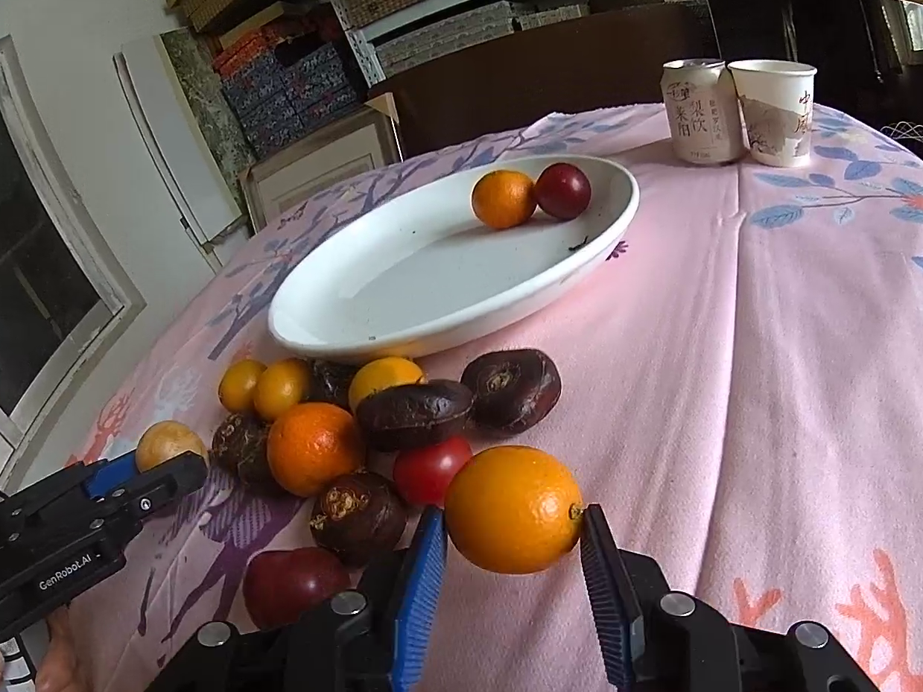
Using clock directions with 12 straight ahead, is the drink can seen at (x=696, y=87) nearer 3 o'clock or 9 o'clock for someone in front of the camera facing it? -> 9 o'clock
If sunlight bounced off a mirror at the small orange seen at (x=513, y=504) and landed on the paper cup seen at (x=774, y=91), which way in the frame would the reflected light travel, right or left? -> Right
In a vertically flipped version of this photo, is the drink can seen at (x=696, y=87) on the left or right? -> Right
Printed on a clear overhead transparency and flipped over, which side of the paper cup seen at (x=774, y=91) would the small orange seen at (x=513, y=504) show up on, left or right? -> Right
Would a line sliding down from the top of the photo reach the paper cup seen at (x=774, y=91) before the small orange seen at (x=513, y=504)? -> Yes
